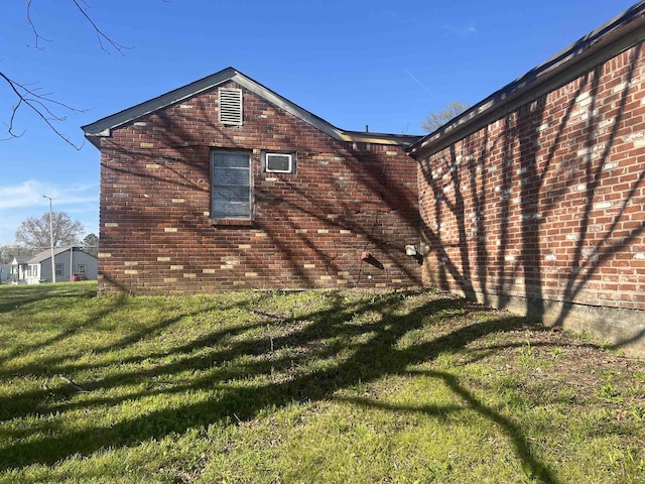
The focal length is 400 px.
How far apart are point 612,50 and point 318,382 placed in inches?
182

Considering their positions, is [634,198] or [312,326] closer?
[634,198]

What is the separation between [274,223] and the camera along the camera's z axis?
25.4ft

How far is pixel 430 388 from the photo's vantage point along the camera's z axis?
374 cm

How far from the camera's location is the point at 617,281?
4.12 m

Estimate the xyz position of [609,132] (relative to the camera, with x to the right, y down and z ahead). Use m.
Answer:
(3.04, -1.16, 4.26)

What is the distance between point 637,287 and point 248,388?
3.90 m

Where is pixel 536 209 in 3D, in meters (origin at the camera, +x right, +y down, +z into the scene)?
(2.78, -0.43, 5.23)

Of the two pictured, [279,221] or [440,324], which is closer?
[440,324]

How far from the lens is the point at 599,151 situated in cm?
436

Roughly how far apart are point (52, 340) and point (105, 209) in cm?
278

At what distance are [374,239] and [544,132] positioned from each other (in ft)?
12.2

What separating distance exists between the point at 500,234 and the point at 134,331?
540cm

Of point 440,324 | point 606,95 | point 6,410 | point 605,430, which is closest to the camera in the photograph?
point 605,430

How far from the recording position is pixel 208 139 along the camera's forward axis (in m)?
7.65

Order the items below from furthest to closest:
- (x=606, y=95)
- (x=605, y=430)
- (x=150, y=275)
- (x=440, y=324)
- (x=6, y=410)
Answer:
(x=150, y=275) → (x=440, y=324) → (x=606, y=95) → (x=6, y=410) → (x=605, y=430)

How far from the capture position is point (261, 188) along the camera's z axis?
25.4 feet

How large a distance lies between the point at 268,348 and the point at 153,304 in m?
2.87

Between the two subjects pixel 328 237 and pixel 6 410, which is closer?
pixel 6 410

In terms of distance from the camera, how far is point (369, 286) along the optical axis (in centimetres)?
802

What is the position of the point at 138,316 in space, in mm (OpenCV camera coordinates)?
(-2808, 1131, 6145)

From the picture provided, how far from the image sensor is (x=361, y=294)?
23.3 ft

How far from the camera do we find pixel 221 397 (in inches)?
145
